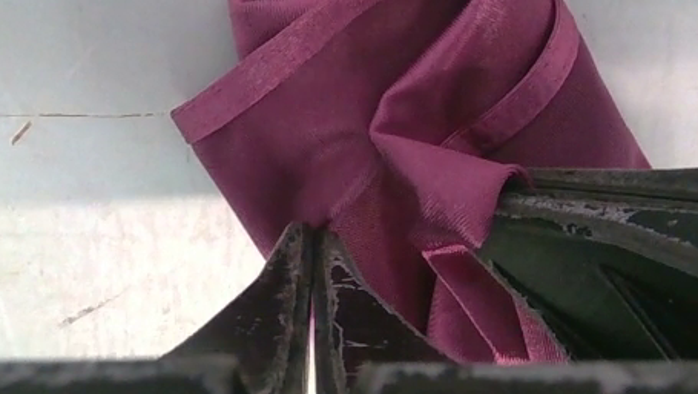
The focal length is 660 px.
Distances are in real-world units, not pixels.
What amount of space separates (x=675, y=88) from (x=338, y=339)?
14.0 cm

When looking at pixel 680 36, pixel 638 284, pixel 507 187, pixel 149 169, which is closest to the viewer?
pixel 638 284

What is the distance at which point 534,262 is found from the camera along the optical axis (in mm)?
124

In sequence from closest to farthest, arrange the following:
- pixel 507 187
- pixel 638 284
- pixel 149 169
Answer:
pixel 638 284 → pixel 507 187 → pixel 149 169

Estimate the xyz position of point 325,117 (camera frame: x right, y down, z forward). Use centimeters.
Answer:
(-0.5, -1.8, 14.7)

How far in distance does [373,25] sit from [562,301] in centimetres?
6.8

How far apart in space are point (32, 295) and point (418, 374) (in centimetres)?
14.5

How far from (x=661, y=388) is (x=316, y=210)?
12.2 cm

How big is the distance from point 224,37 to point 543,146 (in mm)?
74

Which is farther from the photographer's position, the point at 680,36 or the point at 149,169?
the point at 680,36

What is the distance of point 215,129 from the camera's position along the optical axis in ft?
0.47

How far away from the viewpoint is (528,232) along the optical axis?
0.12 m

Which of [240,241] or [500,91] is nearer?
[500,91]

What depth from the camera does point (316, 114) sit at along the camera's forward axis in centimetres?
14.7

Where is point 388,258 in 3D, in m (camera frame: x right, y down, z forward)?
(0.010, 0.015, 0.162)

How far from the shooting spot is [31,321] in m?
0.16

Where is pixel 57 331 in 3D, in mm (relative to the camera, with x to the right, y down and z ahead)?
(-72, 33, 161)

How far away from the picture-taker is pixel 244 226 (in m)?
0.16

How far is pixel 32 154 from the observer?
0.470 ft

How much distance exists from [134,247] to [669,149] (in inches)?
5.81

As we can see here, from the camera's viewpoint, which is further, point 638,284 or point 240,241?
point 240,241

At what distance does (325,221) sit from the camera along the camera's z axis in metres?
0.15

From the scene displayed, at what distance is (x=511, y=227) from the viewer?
123 millimetres
